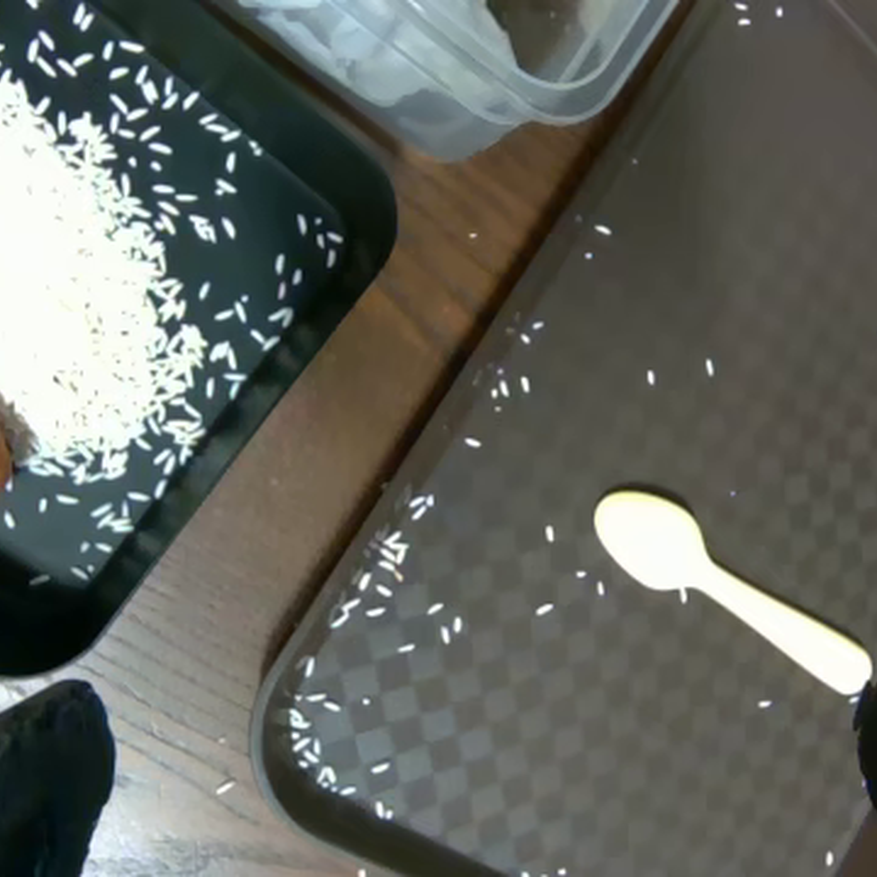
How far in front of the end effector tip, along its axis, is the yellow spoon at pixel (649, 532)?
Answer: 20.1 centimeters
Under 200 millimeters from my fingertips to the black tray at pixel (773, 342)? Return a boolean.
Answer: false
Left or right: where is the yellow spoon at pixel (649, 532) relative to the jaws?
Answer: right
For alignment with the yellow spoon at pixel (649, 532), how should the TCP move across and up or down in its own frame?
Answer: right: 6.9 centimeters and down: 10.3 centimeters
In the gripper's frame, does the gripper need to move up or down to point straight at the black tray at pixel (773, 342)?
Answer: down
